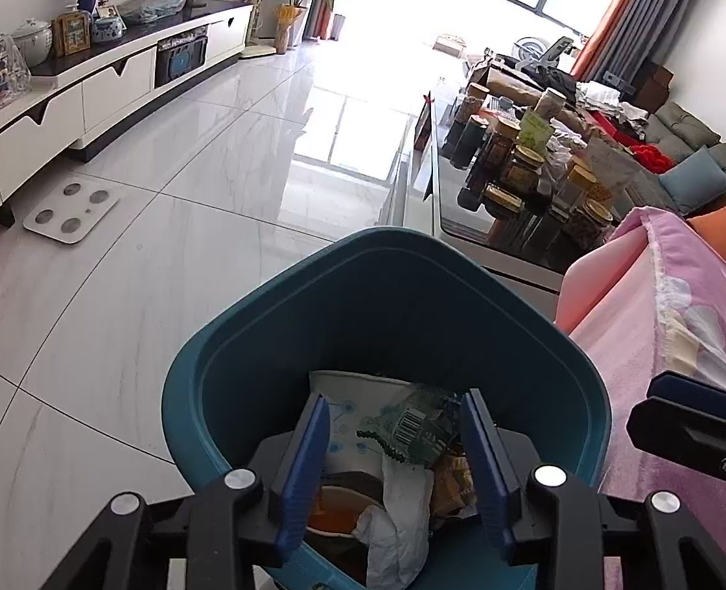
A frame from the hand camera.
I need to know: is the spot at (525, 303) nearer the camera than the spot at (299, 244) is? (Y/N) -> Y
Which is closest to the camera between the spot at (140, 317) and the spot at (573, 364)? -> the spot at (573, 364)
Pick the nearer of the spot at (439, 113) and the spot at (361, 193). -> the spot at (439, 113)
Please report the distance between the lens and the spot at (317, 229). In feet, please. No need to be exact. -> about 4 ft
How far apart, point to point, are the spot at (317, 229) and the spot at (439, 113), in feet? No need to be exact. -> about 2 ft
